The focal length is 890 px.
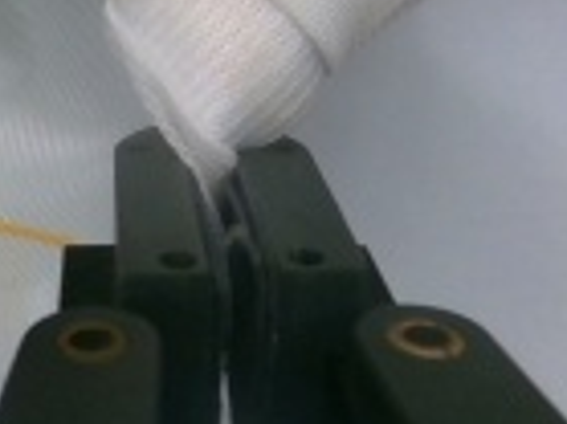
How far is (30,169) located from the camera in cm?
15.5

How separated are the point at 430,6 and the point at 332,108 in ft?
0.089

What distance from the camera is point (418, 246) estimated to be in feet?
0.538

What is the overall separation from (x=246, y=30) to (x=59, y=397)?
0.045 meters

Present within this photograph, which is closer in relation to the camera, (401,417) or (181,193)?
(401,417)

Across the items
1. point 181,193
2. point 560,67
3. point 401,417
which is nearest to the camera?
point 401,417

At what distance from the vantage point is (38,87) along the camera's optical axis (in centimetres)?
15.9

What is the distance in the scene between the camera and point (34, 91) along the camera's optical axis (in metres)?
0.158

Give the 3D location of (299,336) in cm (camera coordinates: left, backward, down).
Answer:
(-0.1, -8.1, 1.1)

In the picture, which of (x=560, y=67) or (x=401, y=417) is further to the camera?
(x=560, y=67)

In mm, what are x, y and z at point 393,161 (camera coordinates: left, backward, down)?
(-19, -165, -9)

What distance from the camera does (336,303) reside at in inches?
3.20

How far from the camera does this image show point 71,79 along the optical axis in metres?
0.160

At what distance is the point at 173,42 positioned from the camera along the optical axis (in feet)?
0.303

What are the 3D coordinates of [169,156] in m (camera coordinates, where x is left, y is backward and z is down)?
(0.014, -0.108, -0.007)

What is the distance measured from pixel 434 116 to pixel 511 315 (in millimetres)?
37

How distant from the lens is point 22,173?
154mm

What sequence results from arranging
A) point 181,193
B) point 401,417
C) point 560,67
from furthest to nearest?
point 560,67, point 181,193, point 401,417

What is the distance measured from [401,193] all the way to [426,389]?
0.321ft

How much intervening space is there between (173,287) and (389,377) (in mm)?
21

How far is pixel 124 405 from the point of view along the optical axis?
0.064 metres

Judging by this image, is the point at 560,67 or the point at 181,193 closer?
the point at 181,193
